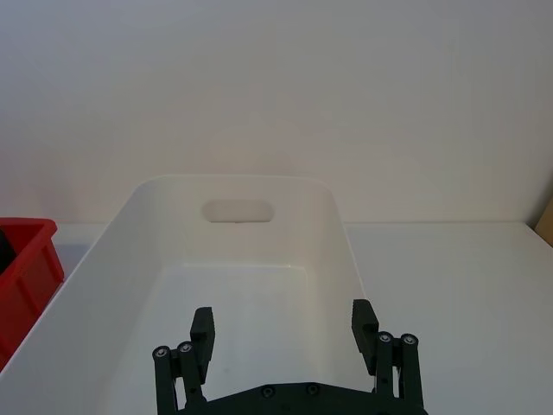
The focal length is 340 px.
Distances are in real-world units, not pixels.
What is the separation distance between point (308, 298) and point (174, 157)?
9.29 inches

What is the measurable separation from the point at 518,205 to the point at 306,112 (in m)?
0.335

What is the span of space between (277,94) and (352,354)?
0.289m

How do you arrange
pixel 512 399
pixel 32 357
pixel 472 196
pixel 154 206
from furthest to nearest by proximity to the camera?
pixel 472 196, pixel 154 206, pixel 512 399, pixel 32 357

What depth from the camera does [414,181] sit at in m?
0.453

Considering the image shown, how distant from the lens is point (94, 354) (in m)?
0.250

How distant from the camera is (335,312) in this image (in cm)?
28.1

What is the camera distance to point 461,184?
45.7cm

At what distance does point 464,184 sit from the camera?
0.458 m

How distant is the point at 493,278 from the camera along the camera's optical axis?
38.6 centimetres

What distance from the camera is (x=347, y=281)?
0.821 feet

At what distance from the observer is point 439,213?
48.2cm

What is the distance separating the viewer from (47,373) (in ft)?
0.649

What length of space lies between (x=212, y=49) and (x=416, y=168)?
0.950ft

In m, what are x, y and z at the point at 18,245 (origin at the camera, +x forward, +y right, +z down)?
(0.358, -0.273, 0.040)

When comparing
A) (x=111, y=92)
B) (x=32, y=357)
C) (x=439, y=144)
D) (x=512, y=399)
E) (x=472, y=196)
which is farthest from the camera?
(x=472, y=196)

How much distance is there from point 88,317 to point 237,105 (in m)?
0.264

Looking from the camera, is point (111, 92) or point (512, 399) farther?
point (111, 92)

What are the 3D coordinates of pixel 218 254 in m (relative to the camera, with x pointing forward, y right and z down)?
(0.395, -0.066, 0.054)

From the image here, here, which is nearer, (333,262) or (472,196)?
(333,262)

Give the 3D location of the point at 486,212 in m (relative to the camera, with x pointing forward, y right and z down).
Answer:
(0.482, 0.302, 0.006)

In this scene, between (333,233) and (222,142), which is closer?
(333,233)

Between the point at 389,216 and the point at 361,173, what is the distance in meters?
0.083
